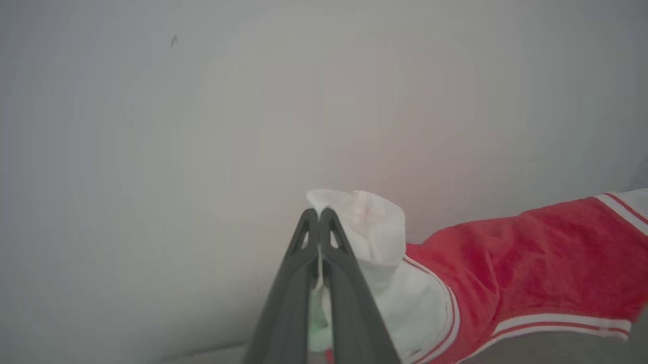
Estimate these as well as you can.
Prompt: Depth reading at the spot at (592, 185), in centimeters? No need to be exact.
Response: 40

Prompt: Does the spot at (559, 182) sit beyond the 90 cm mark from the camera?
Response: No

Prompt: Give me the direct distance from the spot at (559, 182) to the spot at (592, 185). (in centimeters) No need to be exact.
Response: 7

